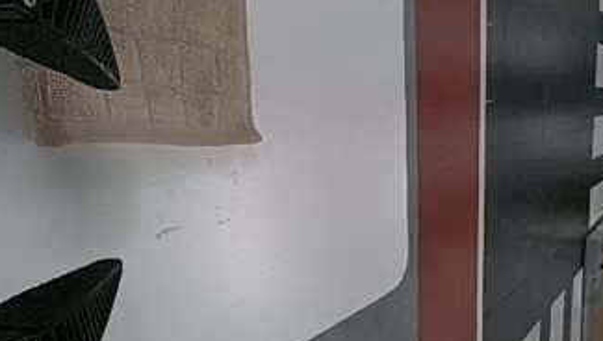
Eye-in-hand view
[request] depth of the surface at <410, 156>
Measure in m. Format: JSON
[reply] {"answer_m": 2.17}
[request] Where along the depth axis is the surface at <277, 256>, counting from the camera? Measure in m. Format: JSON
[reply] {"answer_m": 0.35}
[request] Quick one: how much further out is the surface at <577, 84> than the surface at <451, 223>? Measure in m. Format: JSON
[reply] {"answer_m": 2.17}
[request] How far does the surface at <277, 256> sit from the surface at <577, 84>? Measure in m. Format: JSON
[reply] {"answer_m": 5.48}
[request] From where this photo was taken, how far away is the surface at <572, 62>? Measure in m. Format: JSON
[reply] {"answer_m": 4.54}
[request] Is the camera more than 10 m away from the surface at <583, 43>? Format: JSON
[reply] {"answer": false}
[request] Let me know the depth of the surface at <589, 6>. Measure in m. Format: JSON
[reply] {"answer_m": 4.94}
